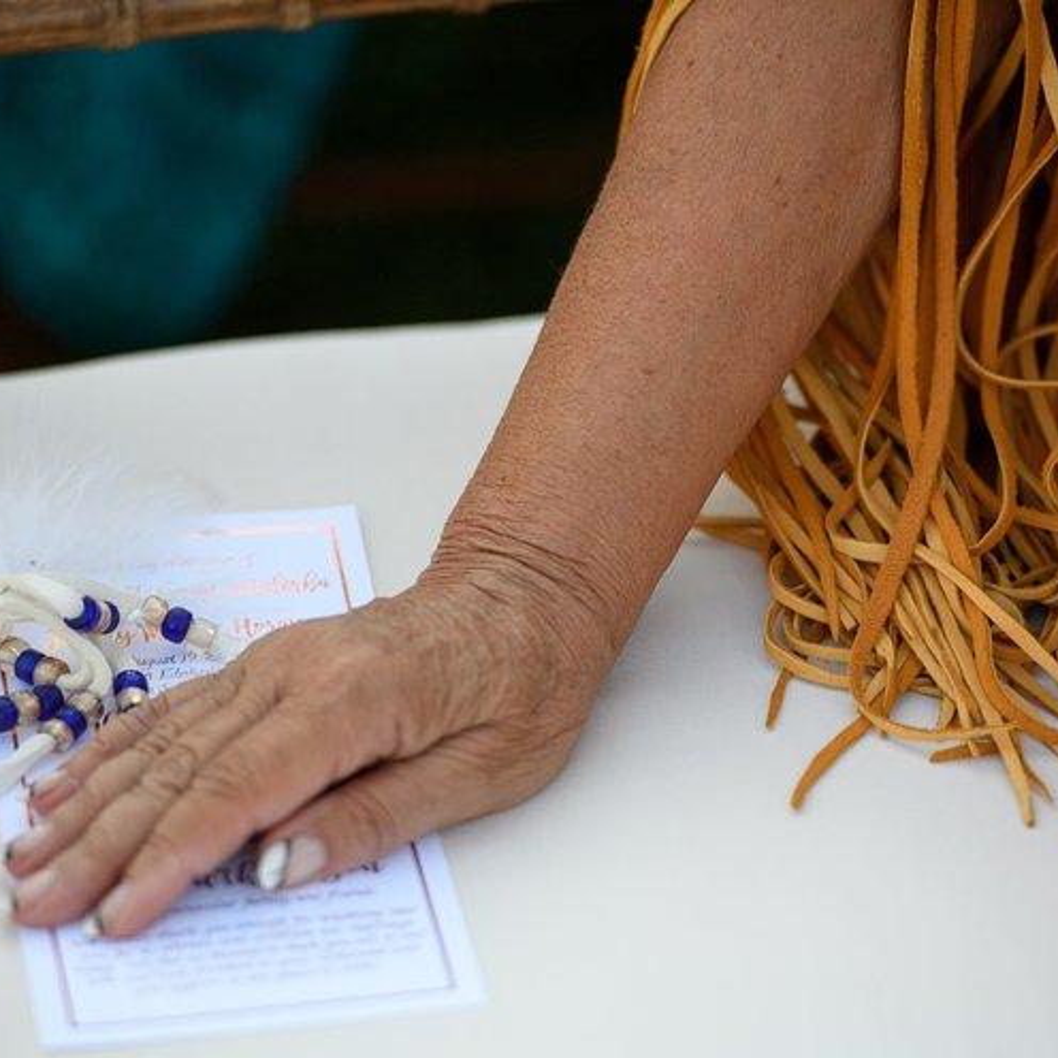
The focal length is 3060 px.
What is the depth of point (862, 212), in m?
0.97
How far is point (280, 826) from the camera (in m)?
0.86
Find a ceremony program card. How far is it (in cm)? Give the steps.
Position in the image: (225, 907)
Endpoints: (233, 515), (254, 1027)
Size in pixels = sqrt((254 - 233)**2 + (1027 - 515)**2) = 512 px
Physical size ~ 14.3 cm
Distance from the camera = focal length * physical size / size in pixels = 3060 * 14.3 / 512 = 85.5 cm
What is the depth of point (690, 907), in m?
0.87
